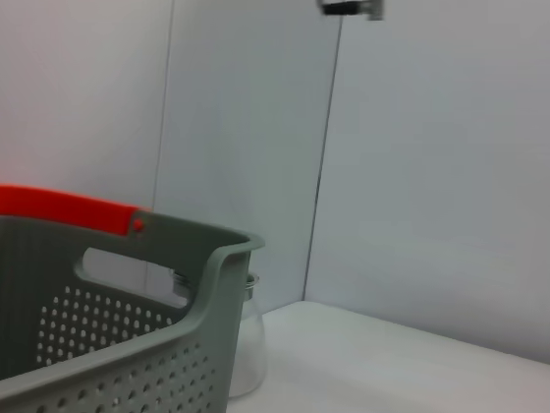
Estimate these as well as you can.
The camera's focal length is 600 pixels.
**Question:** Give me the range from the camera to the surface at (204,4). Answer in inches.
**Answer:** ~25.6 inches

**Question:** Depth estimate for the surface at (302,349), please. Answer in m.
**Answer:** ~0.743 metres

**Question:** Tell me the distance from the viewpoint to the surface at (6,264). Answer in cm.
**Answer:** ~47.1 centimetres

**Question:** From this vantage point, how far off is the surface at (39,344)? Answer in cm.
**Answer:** ~47.9 centimetres

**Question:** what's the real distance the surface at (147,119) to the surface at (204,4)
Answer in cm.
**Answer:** ~14.8 centimetres

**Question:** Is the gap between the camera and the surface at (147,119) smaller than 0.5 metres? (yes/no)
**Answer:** no

